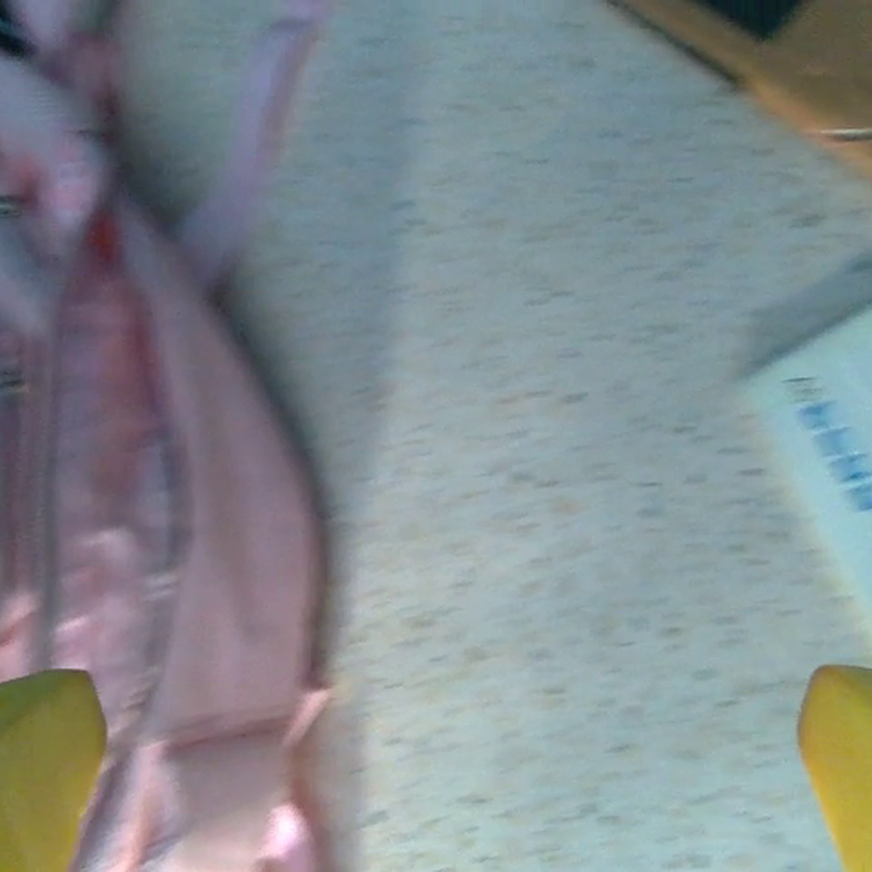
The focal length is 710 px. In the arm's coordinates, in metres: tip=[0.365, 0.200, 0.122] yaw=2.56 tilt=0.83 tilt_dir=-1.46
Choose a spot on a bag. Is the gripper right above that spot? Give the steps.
Bag: at (129, 473)
Going straight down, the gripper lands at: (691, 626)
Error right in the picture ~ -0.152 m
Error up in the picture ~ 0.044 m
Picture right, in the arm's axes = (cos(yaw), sin(yaw)) = (cos(2.56), sin(2.56)) = (-0.836, 0.549)
Picture up, in the arm's axes = (-sin(yaw), cos(yaw)) = (-0.549, -0.836)
Move = error right * picture right + error up * picture up = -0.152 * (-0.836, 0.549) + 0.044 * (-0.549, -0.836) = (0.103, -0.120) m
Goal = tip + move = (0.365, 0.200) + (0.103, -0.120) = (0.468, 0.080) m
Length of the move = sqrt(0.103**2 + (-0.120)**2) = 0.158 m
Lined up (within 0.02 m)? 0.158 >= 0.02, so no
